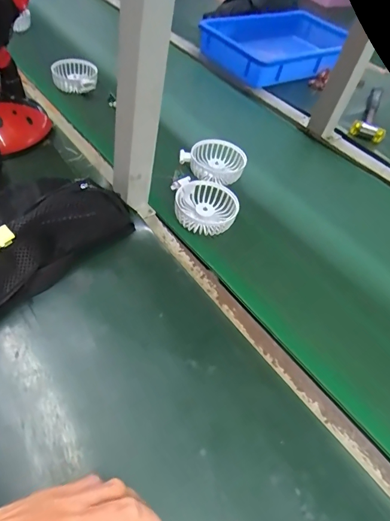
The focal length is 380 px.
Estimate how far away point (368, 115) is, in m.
0.773
